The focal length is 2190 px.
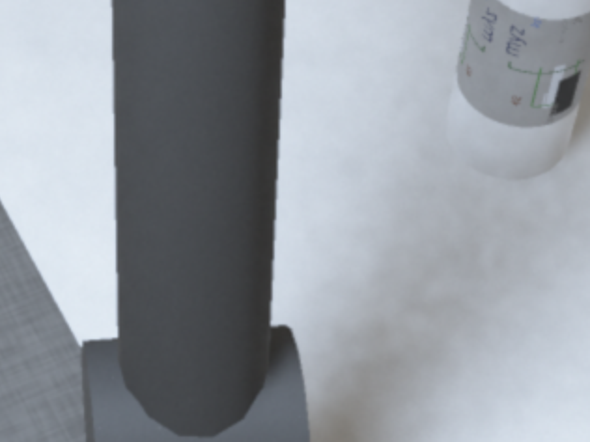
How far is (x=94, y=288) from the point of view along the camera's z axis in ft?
3.29

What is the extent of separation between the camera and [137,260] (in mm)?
739

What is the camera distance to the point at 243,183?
713 mm

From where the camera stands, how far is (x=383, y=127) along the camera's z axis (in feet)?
3.52
